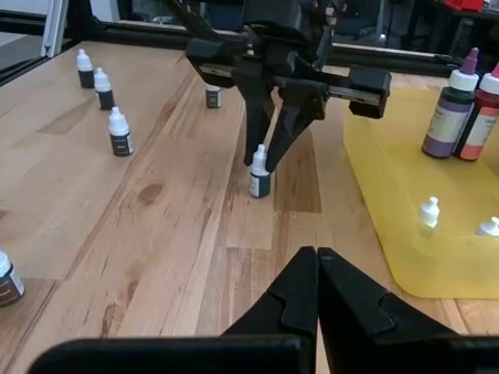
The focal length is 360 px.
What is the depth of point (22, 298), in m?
0.226
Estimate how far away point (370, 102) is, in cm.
29.6
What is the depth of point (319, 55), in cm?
31.6
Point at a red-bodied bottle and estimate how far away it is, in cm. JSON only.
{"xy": [489, 104], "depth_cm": 38.9}
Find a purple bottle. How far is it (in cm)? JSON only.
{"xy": [454, 105], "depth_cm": 39.2}
